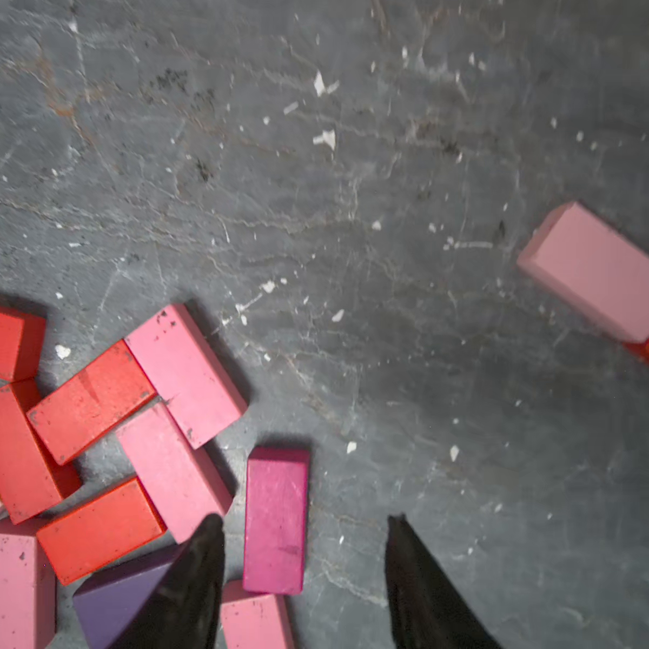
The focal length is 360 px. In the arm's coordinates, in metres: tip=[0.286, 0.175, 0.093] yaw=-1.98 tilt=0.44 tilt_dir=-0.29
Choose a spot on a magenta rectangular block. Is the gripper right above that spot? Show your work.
Magenta rectangular block: at (279, 467)
Going straight down, the gripper lands at: (321, 428)
Error right in the picture ≈ -0.018 m
Error up in the picture ≈ -0.013 m
Picture right, in the arm's axes = (cos(yaw), sin(yaw)) = (cos(-1.98), sin(-1.98)) = (-0.398, -0.917)
Picture up, in the arm's axes = (-sin(yaw), cos(yaw)) = (0.917, -0.398)
Move = error right · picture right + error up · picture up = -0.018 · (-0.398, -0.917) + (-0.013) · (0.917, -0.398) = (-0.005, 0.022) m
Target = tip + move = (0.286, 0.175) + (-0.005, 0.022) = (0.281, 0.197) m
Length of the move = √((-0.005)² + 0.022²) = 0.023 m
Lined up (within 0.02 m)? 0.023 ≥ 0.02, so no
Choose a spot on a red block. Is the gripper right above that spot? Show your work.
Red block: at (34, 483)
Going straight down, the gripper lands at: (321, 428)
Error right in the picture ≈ -0.140 m
Error up in the picture ≈ -0.026 m
Picture right, in the arm's axes = (cos(yaw), sin(yaw)) = (cos(-1.98), sin(-1.98)) = (-0.398, -0.917)
Picture up, in the arm's axes = (-sin(yaw), cos(yaw)) = (0.917, -0.398)
Move = error right · picture right + error up · picture up = -0.140 · (-0.398, -0.917) + (-0.026) · (0.917, -0.398) = (0.032, 0.139) m
Target = tip + move = (0.286, 0.175) + (0.032, 0.139) = (0.318, 0.314) m
Length of the move = √(0.032² + 0.139²) = 0.143 m
Lined up (within 0.02 m)? 0.143 ≥ 0.02, so no
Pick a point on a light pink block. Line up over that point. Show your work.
Light pink block: at (578, 258)
Going straight down, the gripper lands at: (321, 428)
Error right in the picture ≈ 0.112 m
Error up in the picture ≈ 0.078 m
Picture right, in the arm's axes = (cos(yaw), sin(yaw)) = (cos(-1.98), sin(-1.98)) = (-0.398, -0.917)
Picture up, in the arm's axes = (-sin(yaw), cos(yaw)) = (0.917, -0.398)
Move = error right · picture right + error up · picture up = 0.112 · (-0.398, -0.917) + 0.078 · (0.917, -0.398) = (0.027, -0.134) m
Target = tip + move = (0.286, 0.175) + (0.027, -0.134) = (0.313, 0.041) m
Length of the move = √(0.027² + (-0.134)²) = 0.137 m
Lined up already (within 0.02 m)? 0.137 ≥ 0.02, so no
